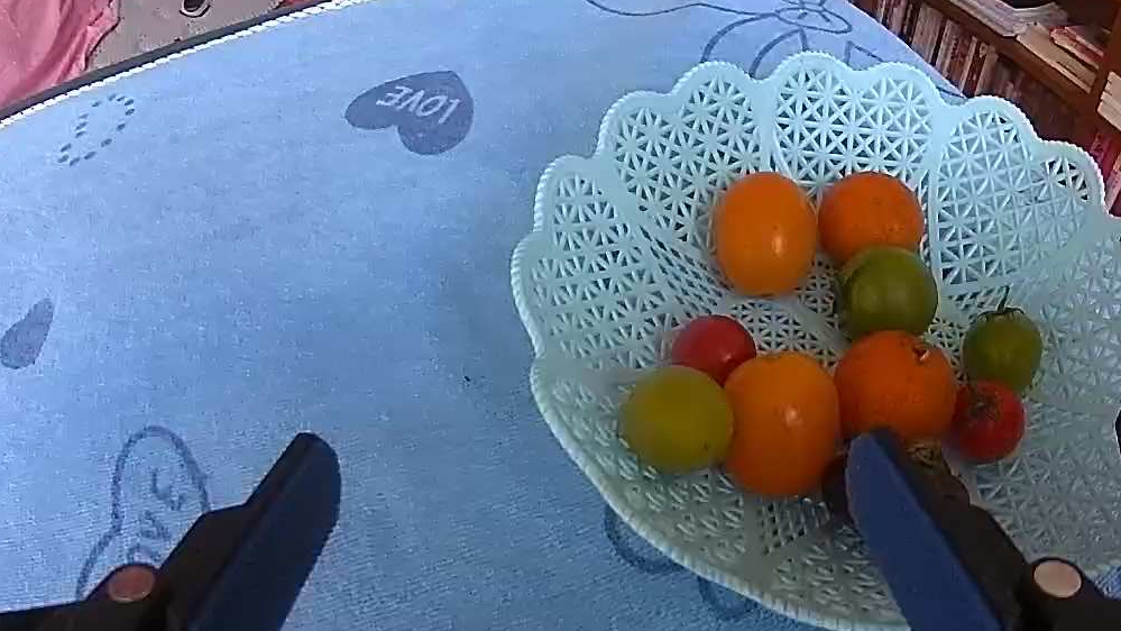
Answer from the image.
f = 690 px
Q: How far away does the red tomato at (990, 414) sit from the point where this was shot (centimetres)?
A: 17.7 centimetres
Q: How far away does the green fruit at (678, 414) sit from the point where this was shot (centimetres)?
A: 16.5 centimetres
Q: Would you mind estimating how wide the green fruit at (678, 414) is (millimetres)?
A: 29 millimetres
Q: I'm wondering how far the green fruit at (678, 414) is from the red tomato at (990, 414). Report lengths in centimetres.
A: 9.9 centimetres
